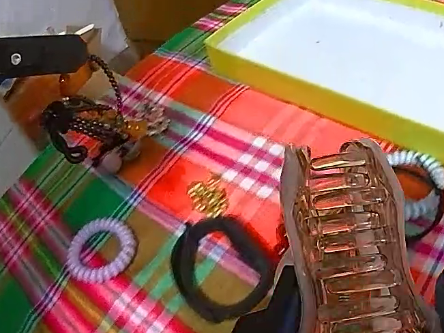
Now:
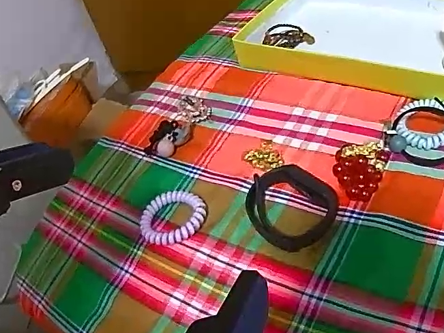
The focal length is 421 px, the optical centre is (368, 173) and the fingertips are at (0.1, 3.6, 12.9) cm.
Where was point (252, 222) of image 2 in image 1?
[175, 278]
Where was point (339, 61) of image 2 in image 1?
[318, 90]
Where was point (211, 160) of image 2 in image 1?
[155, 187]
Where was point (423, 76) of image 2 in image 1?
[410, 125]
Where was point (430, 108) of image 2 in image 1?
[410, 168]
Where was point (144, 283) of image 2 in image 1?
[63, 318]
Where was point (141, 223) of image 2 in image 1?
[70, 249]
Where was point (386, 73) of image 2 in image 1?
[368, 112]
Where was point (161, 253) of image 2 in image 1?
[83, 290]
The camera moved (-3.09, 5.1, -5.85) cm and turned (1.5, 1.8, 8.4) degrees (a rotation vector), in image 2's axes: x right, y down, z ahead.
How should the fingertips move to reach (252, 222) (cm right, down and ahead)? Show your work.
Same point in image 1: (175, 278)
Lens distortion: too large to triangulate
Depth ~ 27.4 cm
Right of the camera ~ -7.8 cm
Down from the camera ~ 3.2 cm
From the fingertips = (right, down, depth) - fingertips = (-7.8, 3.2, 27.4) - (0.1, 3.6, 12.9) = (-7.9, -0.4, 14.5) cm
Between the fingers? no
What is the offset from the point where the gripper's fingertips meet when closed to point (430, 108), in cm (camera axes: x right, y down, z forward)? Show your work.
Same point in image 1: (410, 168)
Lens distortion: small
With the camera's turn undone = (410, 168) rotated by (-1.5, -1.8, -8.4) degrees = (396, 174)
Parallax in y = 174 - 108 = 66 px
Pixels from centre = 174 - 173 = 1 px
Depth = (focal length * move down - pixels from centre * move ahead) / parallax = (421 * 5.1 - 1 * (-5.85)) / 66 = (2147.1 - (-5.85)) / 66 = 2152.95 / 66 = 32.6 cm
Right of the camera = (x - centre x) * depth / focal length = (430 - 368) * 32.6 / 421 = 4.8 cm
Down from the camera = (y - centre y) * depth / focal length = (108 - 173) * 32.6 / 421 = -5.0 cm
From the fingertips = (right, down, depth) - fingertips = (4.8, -5.0, 32.6) - (0.1, 3.6, 12.9) = (4.7, -8.6, 19.7) cm
Between the fingers? no
